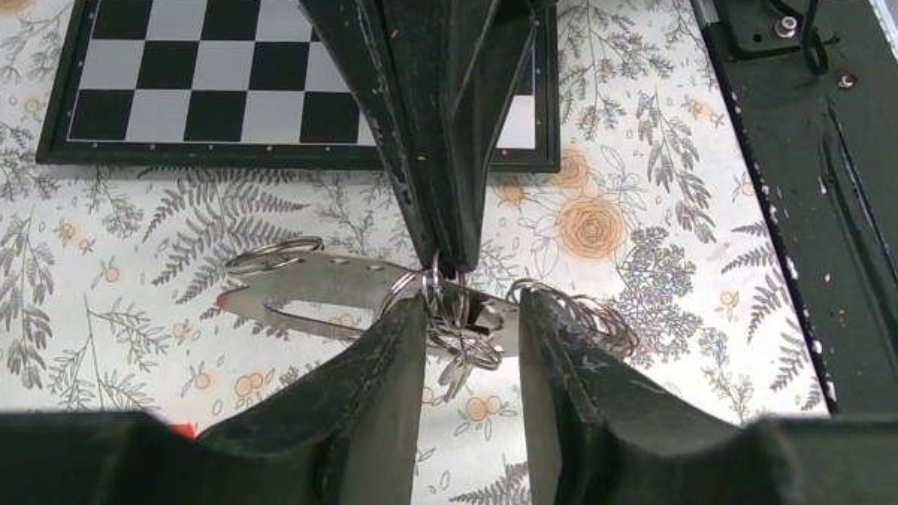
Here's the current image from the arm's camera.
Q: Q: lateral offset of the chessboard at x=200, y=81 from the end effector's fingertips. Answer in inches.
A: That's 6.9in to the left.
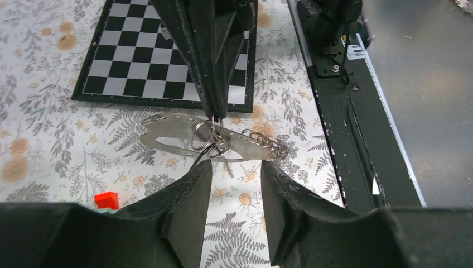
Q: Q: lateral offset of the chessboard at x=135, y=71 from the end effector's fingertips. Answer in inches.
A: That's 7.3in to the left.
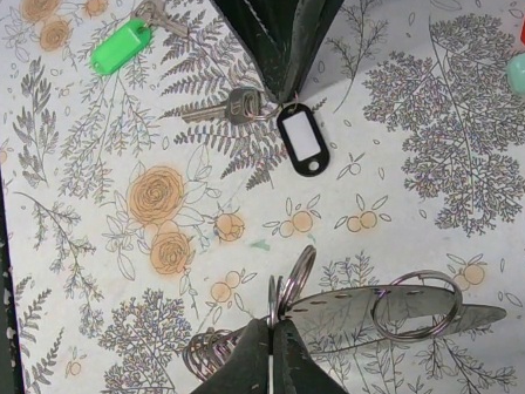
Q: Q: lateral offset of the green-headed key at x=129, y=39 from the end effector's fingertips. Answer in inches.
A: That's 4.0in to the left.
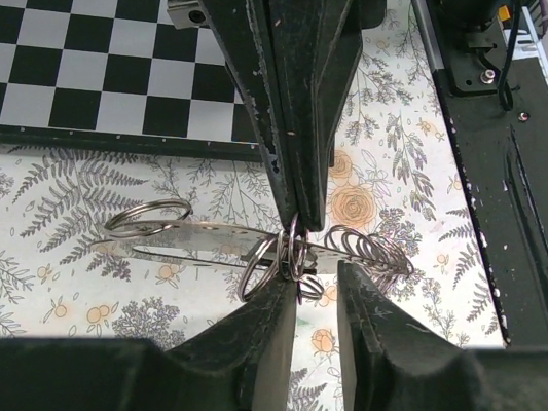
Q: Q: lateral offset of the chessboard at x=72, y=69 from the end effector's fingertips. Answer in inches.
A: That's 8.1in to the left.
